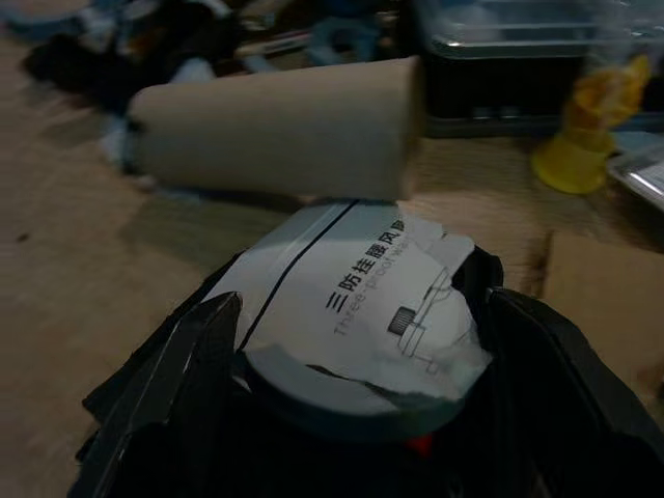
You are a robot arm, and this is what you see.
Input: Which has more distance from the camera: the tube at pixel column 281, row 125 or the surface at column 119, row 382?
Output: the tube at pixel column 281, row 125
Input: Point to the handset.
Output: can't see any handset
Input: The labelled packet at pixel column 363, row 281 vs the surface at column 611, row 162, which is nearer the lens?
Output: the labelled packet at pixel column 363, row 281
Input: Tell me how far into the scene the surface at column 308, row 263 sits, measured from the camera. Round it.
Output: 12 cm
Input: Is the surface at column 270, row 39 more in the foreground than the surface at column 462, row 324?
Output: no
